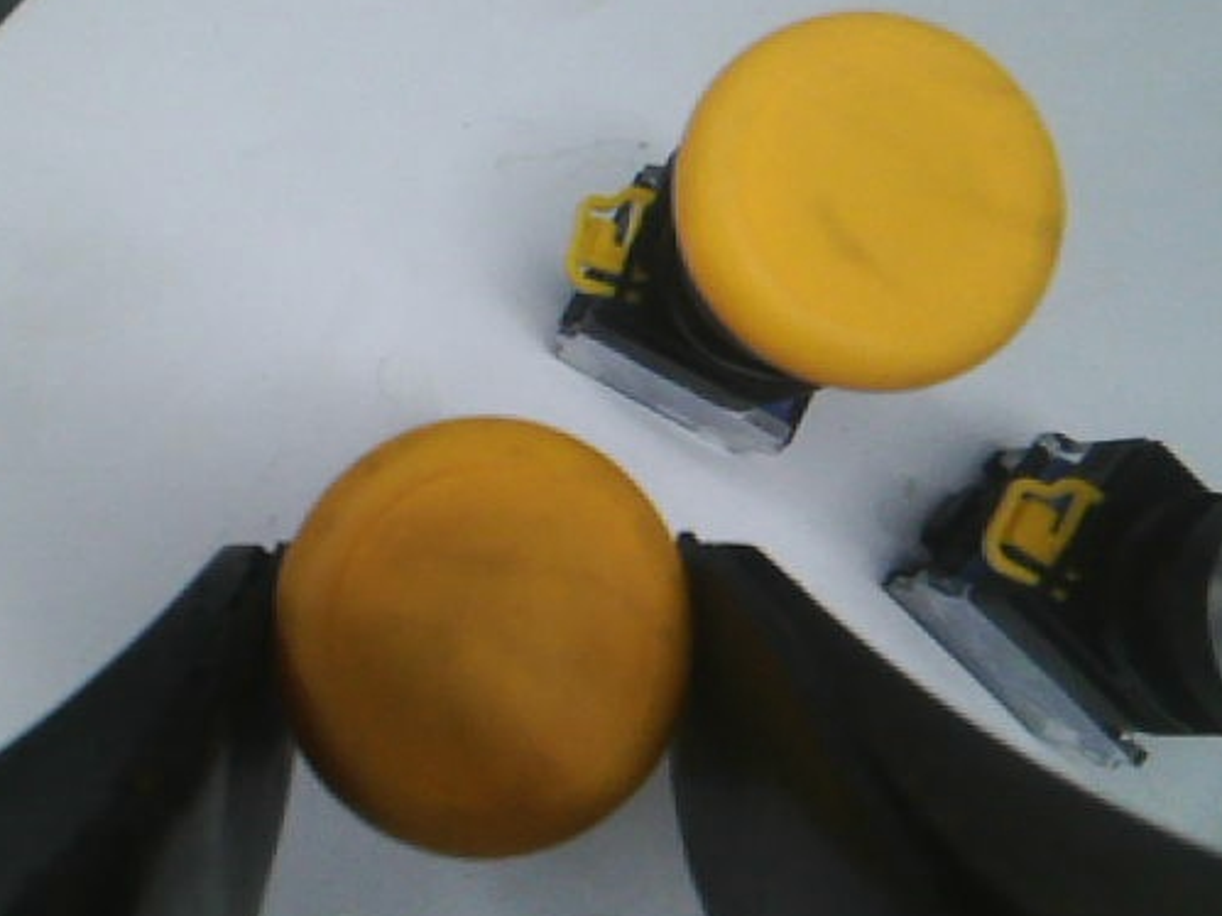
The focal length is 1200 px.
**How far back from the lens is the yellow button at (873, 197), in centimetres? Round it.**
12

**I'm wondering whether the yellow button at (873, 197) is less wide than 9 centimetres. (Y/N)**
Y.

